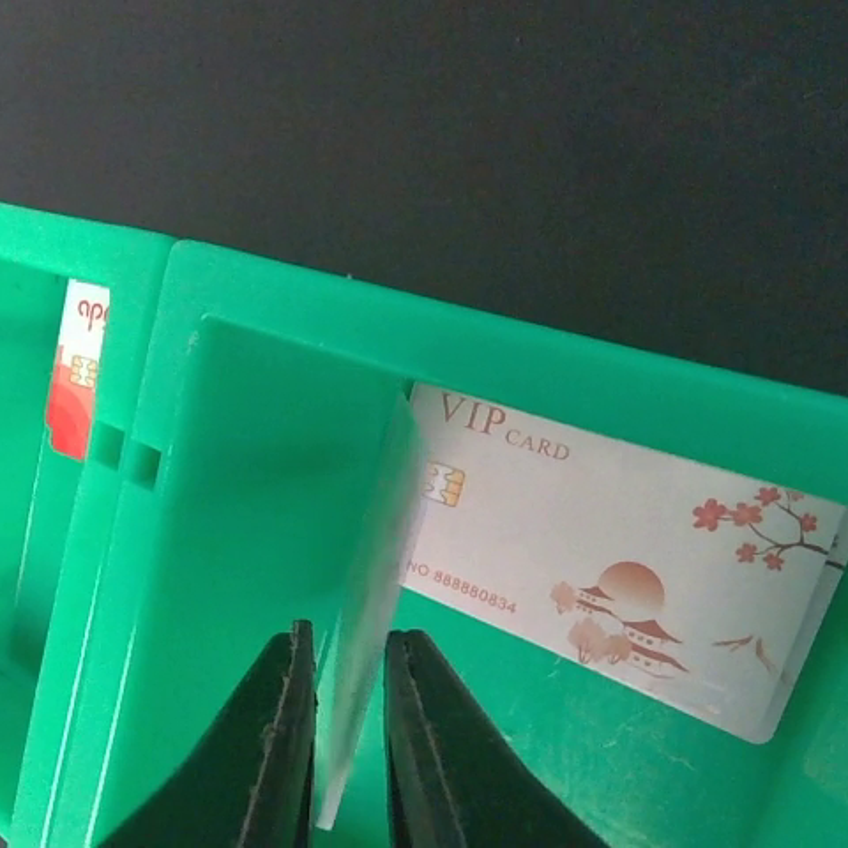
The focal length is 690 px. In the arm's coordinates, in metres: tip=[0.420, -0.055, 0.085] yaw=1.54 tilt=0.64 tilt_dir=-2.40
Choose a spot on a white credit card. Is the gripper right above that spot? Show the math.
White credit card: pixel (666, 573)
Going straight down, the gripper lands at: (486, 569)
Gap right in the picture ~ 0.037 m
Gap up in the picture ~ 0.003 m
Picture right, in the arm's axes = (cos(yaw), sin(yaw)) = (cos(1.54), sin(1.54)) = (0.031, 1.000)
Picture up, in the arm's axes = (-sin(yaw), cos(yaw)) = (-1.000, 0.031)
Move = gap right * picture right + gap up * picture up = 0.037 * (0.031, 1.000) + 0.003 * (-1.000, 0.031) = (-0.002, 0.037) m
Goal = tip + move = (0.420, -0.055) + (-0.002, 0.037) = (0.418, -0.018) m
Length of the move = sqrt((-0.002)**2 + 0.037**2) = 0.037 m
Lined up (within 0.02 m)? 0.037 >= 0.02, so no
